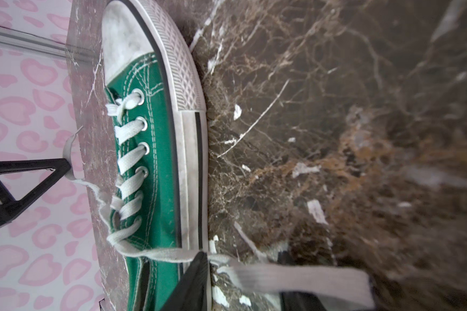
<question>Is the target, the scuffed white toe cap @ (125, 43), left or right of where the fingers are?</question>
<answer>left</answer>
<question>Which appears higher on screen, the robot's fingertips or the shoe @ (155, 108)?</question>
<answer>The shoe @ (155, 108)</answer>
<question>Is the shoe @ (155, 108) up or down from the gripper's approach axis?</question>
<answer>up</answer>
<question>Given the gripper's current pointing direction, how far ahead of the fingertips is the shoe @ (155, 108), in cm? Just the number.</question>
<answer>6</answer>
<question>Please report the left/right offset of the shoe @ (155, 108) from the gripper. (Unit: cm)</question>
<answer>left 5</answer>
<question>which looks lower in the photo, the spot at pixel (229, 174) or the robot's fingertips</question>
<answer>The robot's fingertips</answer>
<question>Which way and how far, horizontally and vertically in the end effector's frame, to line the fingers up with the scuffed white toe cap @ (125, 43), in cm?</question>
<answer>left 7 and up 10</answer>
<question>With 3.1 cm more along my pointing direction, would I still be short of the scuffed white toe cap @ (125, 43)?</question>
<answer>Yep</answer>
